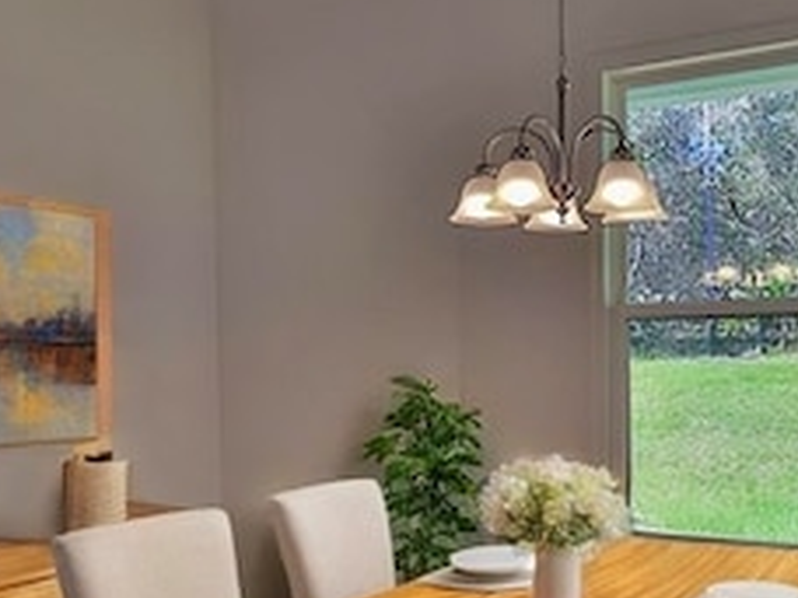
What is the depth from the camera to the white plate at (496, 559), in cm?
237.4
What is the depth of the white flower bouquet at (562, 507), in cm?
179.6
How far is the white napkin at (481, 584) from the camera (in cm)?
230.1
